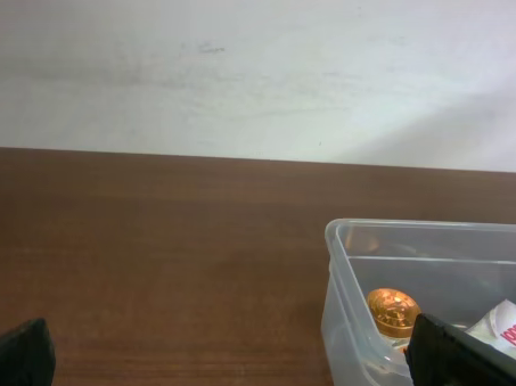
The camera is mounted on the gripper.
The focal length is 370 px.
Prompt: In this image, how far are the gripper's fingertips from the container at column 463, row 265? In cm, please. No need to be exact. Leave out the unit.
Response: 26

